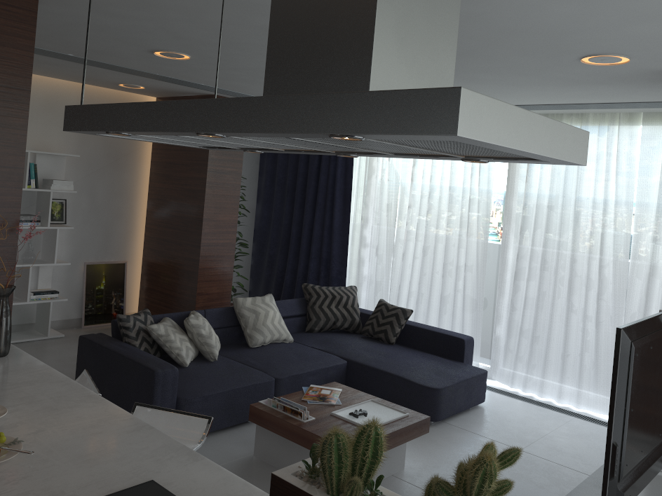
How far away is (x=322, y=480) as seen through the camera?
1673 mm

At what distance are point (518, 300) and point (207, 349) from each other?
9.42 ft

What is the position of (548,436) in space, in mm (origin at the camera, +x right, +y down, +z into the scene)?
(1630, 1406, 4806)

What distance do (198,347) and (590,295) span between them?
331 centimetres

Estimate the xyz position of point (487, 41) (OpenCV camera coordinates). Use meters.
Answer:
(0.82, -1.08, 3.15)

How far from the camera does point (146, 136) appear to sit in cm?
144

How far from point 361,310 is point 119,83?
3.28 meters

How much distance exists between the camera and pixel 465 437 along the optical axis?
4644 mm

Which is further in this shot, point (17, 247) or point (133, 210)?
point (133, 210)

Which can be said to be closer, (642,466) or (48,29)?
(642,466)

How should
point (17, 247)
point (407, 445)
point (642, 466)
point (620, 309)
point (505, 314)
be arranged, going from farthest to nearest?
point (505, 314) > point (620, 309) > point (407, 445) > point (17, 247) > point (642, 466)

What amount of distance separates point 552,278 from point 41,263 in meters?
4.80

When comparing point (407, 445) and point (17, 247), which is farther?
point (407, 445)

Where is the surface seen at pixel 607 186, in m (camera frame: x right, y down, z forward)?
(2.33, -0.52, 5.21)

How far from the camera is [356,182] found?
7.15m

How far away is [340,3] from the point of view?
99 centimetres

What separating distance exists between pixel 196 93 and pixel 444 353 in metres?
3.50

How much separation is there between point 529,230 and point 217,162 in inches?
123

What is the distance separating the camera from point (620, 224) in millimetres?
5207

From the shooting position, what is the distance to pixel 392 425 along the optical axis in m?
3.80

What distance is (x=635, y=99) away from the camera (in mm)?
4430

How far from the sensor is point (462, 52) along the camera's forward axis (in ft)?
11.3

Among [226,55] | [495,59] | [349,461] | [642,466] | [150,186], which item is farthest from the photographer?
[150,186]
